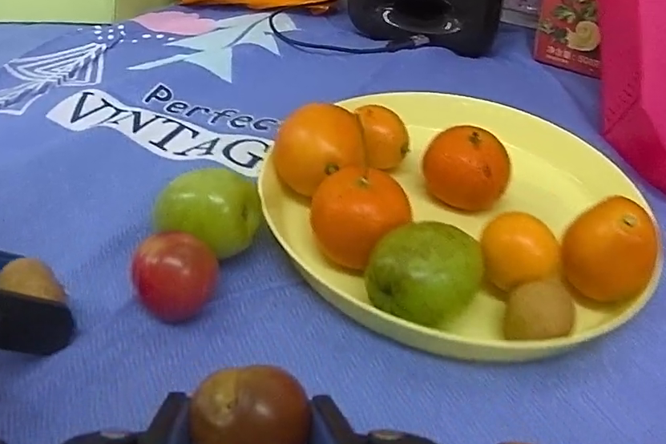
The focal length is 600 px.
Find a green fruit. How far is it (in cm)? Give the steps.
Location: (424, 272)
Edge pixels: (372, 250), (476, 291)
Apparent size = √((476 - 372)² + (291 - 250)²) = 112 px
Physical size ≈ 4.0 cm
Distance = focal length · physical size / apparent size = 600 · 4.0 / 112 = 21.4 cm
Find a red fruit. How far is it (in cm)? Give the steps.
Location: (175, 268)
Edge pixels: (142, 242), (204, 304)
Apparent size = √((204 - 142)² + (304 - 242)²) = 88 px
Physical size ≈ 3.2 cm
Distance = focal length · physical size / apparent size = 600 · 3.2 / 88 = 21.8 cm
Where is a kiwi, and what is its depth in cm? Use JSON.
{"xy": [540, 308], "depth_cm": 19.4}
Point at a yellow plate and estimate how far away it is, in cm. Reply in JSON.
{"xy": [562, 175], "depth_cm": 28.7}
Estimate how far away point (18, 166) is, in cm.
31.9
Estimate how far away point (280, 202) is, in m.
0.264
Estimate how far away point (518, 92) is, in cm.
35.9
